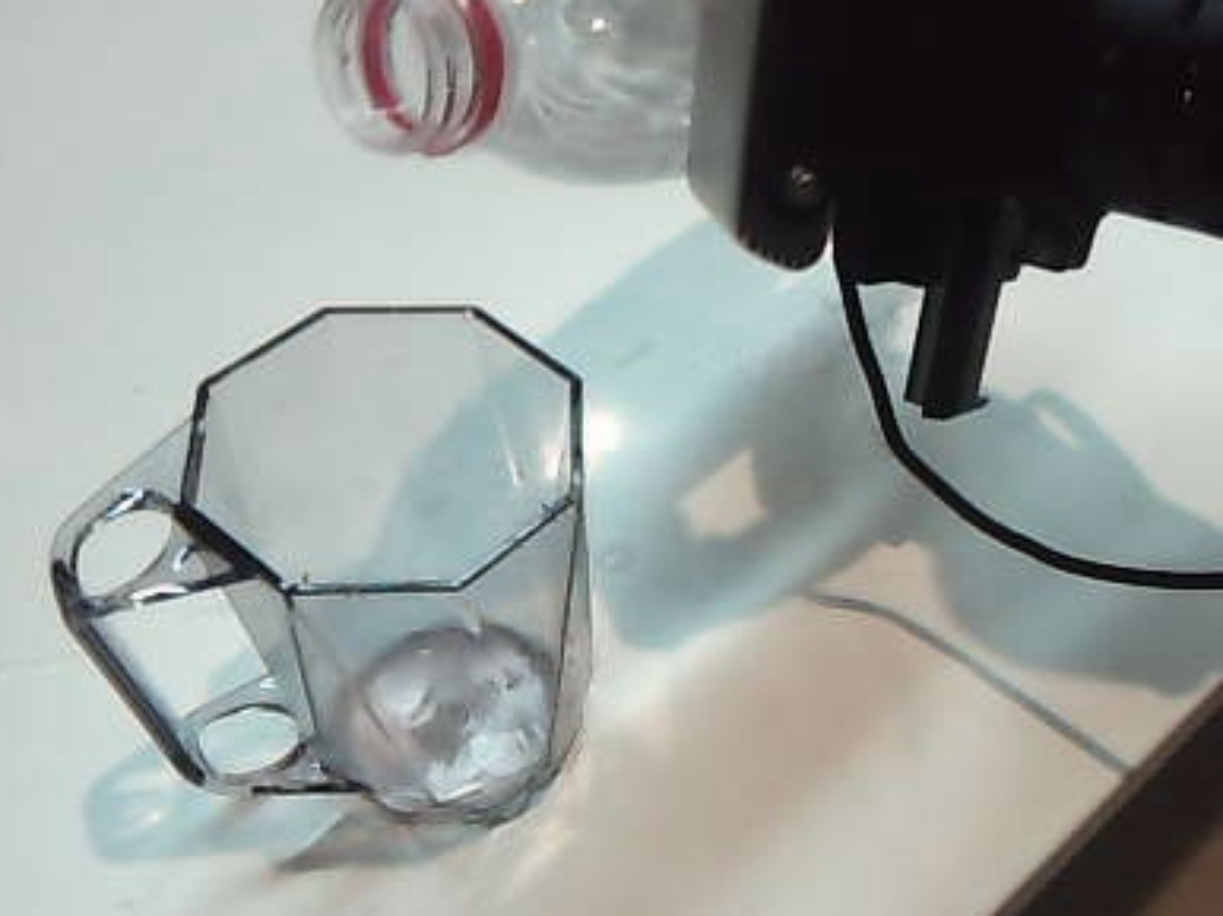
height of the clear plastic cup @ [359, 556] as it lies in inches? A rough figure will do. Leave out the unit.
4

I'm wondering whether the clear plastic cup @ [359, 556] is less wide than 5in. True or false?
True.

